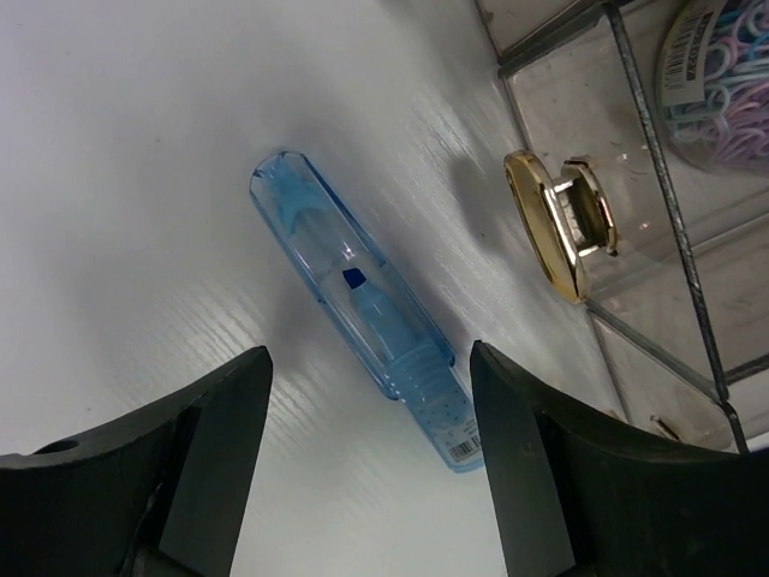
**Question:** Tell the distance of the fingers tips to the blue marker at (367, 299). (Unit: metres)
**Answer:** approx. 0.018 m

